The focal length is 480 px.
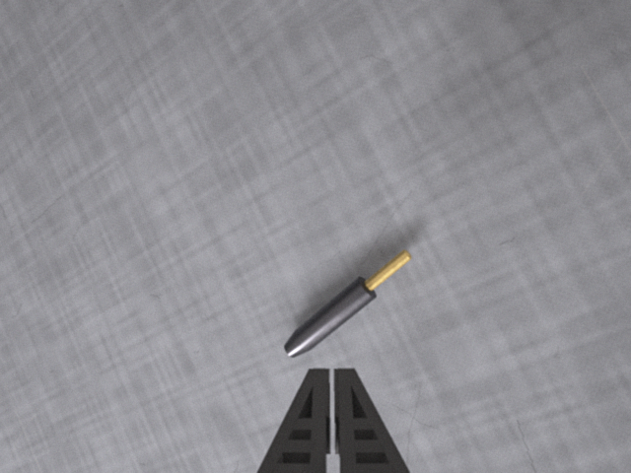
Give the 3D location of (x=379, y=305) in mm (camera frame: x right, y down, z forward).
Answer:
(22, 24, 162)

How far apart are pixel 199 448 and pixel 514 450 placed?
0.119 metres

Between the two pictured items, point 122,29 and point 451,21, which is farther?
point 122,29

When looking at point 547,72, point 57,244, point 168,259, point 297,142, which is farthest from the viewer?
point 57,244

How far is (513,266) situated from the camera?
0.146 meters

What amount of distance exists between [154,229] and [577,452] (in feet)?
0.547

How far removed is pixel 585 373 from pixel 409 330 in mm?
52

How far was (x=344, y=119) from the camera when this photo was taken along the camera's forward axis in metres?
0.162

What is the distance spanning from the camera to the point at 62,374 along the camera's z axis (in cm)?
21.6

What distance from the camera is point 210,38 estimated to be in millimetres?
178

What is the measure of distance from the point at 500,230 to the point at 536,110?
0.037 metres

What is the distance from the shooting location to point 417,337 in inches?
6.22

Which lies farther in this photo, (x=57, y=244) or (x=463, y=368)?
(x=57, y=244)

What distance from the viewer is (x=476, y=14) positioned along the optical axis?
14.5cm

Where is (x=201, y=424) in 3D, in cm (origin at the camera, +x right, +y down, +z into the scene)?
(-4.6, 7.5, 19.1)

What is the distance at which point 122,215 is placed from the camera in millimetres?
198

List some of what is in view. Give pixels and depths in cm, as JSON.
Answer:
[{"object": "plug", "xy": [341, 307], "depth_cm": 15.7}]

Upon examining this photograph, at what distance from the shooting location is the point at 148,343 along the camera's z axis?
0.649ft
